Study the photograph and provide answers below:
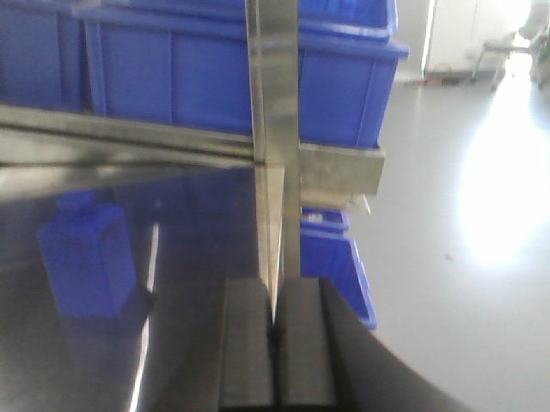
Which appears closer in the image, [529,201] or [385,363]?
[385,363]

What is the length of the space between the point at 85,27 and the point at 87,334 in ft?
1.513

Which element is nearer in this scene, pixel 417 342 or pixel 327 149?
pixel 327 149

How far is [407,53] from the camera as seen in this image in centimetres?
60.5

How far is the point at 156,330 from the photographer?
0.307m

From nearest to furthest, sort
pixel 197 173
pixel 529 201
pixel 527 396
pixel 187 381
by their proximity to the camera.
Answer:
pixel 187 381 → pixel 197 173 → pixel 527 396 → pixel 529 201

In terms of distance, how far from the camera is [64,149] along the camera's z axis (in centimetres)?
61.2

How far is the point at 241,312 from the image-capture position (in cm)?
9.8

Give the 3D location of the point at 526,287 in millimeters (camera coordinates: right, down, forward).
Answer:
(825, 314, 1409)

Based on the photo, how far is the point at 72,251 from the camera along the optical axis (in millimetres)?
298

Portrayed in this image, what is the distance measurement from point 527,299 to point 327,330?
1.517 m

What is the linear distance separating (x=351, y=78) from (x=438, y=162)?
6.464 ft

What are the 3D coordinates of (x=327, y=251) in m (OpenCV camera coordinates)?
(0.142, 0.157, 1.136)

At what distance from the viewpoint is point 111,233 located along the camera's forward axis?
1.020 feet

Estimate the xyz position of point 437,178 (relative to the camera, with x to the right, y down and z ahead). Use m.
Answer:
(0.843, -0.070, 2.209)

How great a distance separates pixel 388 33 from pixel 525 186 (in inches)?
72.82

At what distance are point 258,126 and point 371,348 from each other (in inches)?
20.07

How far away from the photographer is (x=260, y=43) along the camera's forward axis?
527mm

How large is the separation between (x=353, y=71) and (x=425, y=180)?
1734mm

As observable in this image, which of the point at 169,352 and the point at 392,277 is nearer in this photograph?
the point at 169,352

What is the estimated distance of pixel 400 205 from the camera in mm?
1958

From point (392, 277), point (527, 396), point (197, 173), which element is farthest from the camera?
point (392, 277)

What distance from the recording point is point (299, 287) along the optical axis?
0.108m
